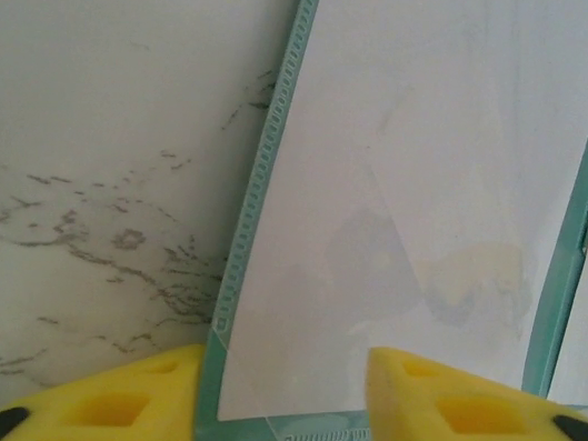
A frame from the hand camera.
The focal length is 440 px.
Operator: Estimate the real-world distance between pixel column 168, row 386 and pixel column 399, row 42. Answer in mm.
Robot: 104 mm
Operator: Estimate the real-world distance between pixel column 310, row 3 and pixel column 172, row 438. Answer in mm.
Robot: 90 mm
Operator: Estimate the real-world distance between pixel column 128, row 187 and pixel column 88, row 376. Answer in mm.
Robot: 34 mm
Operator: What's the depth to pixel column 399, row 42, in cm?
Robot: 12.1 cm
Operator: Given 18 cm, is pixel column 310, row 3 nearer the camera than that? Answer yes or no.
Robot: Yes
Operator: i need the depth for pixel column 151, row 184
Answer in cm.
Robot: 7.9 cm
